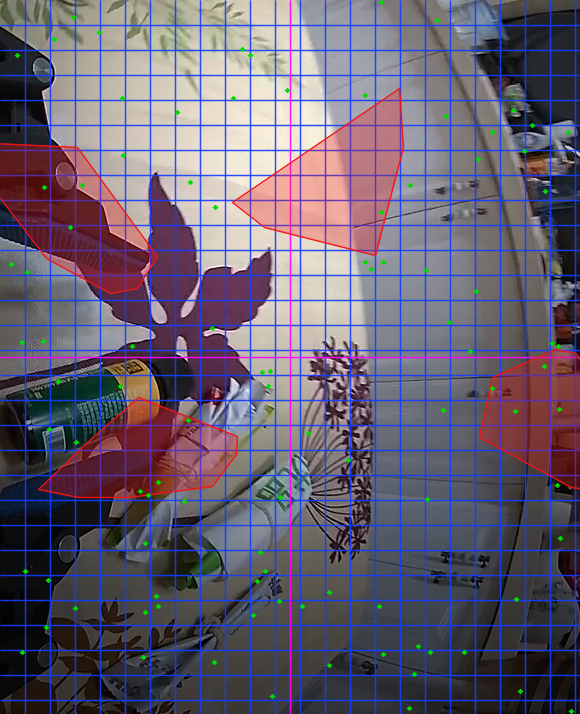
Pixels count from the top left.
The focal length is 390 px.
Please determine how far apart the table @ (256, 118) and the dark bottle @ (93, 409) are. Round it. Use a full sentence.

As the crow flies, the table @ (256, 118) to the dark bottle @ (93, 409) is 21 cm.

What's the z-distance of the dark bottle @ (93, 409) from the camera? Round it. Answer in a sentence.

The distance from the camera to the dark bottle @ (93, 409) comes out to 11 cm.

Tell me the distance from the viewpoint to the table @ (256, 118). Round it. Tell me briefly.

The table @ (256, 118) is at a depth of 22 cm.

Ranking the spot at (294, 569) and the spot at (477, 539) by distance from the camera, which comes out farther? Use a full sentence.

Checking the spot at (294, 569) against the spot at (477, 539), the farther from the camera turns out to be the spot at (477, 539).

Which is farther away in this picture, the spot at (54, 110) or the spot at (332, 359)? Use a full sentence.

Between the spot at (332, 359) and the spot at (54, 110), the one that lies farther from the camera is the spot at (332, 359).

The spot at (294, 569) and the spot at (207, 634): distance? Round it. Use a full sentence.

The vector from the spot at (294, 569) to the spot at (207, 634) has a length of 8 cm.

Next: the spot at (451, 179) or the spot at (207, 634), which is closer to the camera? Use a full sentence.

The nearer to the camera, of the spot at (451, 179) and the spot at (207, 634), is the spot at (207, 634).

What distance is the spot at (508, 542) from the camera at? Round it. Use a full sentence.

Along the camera's viewing axis, the spot at (508, 542) is 72 cm out.

